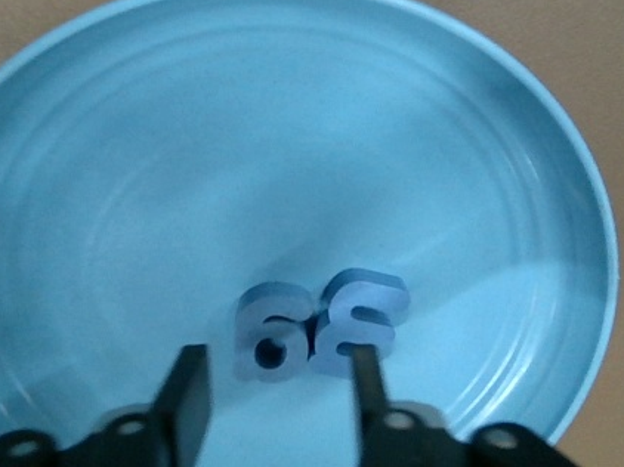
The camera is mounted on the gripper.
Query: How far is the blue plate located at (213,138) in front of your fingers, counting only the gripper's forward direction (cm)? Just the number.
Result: 0.5
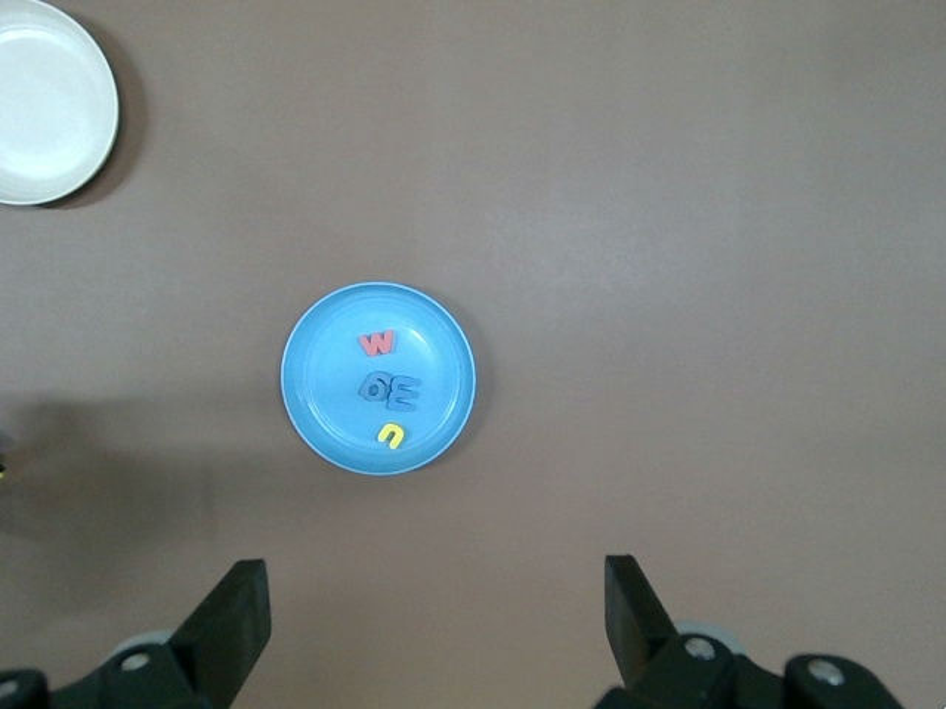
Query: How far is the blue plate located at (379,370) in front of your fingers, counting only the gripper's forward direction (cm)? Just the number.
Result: 44.0
